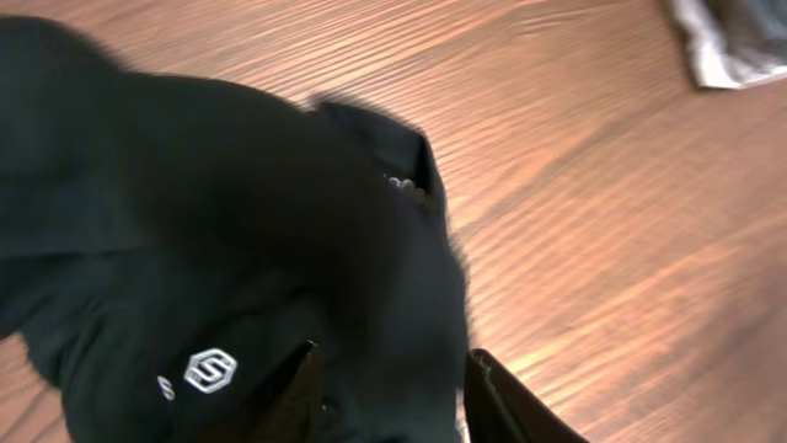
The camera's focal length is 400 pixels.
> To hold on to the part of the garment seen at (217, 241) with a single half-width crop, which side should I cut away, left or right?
right
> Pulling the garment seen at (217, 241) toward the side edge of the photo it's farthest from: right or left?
right
